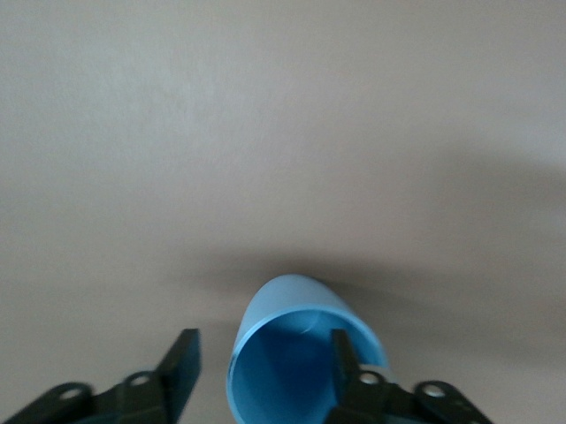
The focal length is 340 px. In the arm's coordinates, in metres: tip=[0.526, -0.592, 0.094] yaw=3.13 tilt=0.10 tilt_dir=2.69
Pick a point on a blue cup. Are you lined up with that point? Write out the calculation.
Blue cup: pixel (279, 371)
Going straight down, the gripper lands at: (261, 288)
Offset right in the picture ~ 0.011 m
Offset up in the picture ~ -0.047 m
Picture right, in the arm's axes = (cos(yaw), sin(yaw)) = (cos(3.13), sin(3.13)) = (-1.000, 0.012)
Picture up, in the arm's axes = (-sin(yaw), cos(yaw)) = (-0.012, -1.000)
Move = offset right * picture right + offset up * picture up = 0.011 * (-1.000, 0.012) + (-0.047) * (-0.012, -1.000) = (-0.010, 0.047) m
Goal = tip + move = (0.526, -0.592) + (-0.010, 0.047) = (0.516, -0.545) m
Length of the move = sqrt((-0.010)**2 + 0.047**2) = 0.048 m
Lined up (within 0.02 m)? 0.048 >= 0.02, so no
